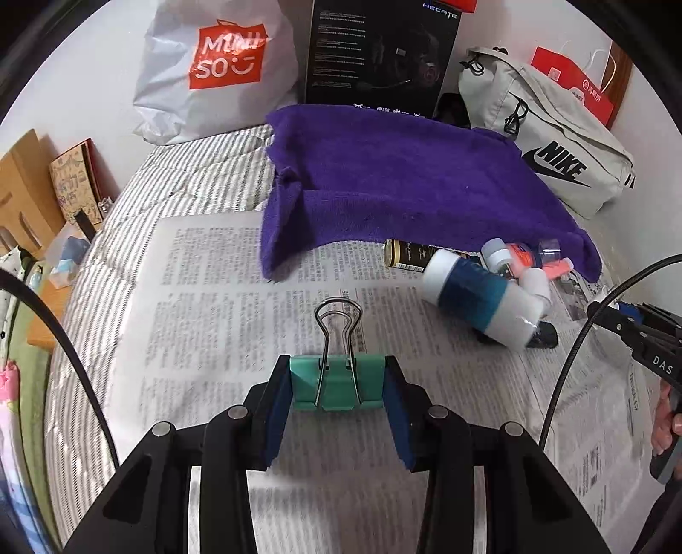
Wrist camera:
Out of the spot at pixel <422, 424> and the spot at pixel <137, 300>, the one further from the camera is the spot at pixel <137, 300>.
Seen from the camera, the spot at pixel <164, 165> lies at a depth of twenty-four centimetres.
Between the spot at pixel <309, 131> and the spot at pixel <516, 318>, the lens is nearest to the spot at pixel <516, 318>.
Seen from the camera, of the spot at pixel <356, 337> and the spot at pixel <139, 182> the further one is the spot at pixel <139, 182>.
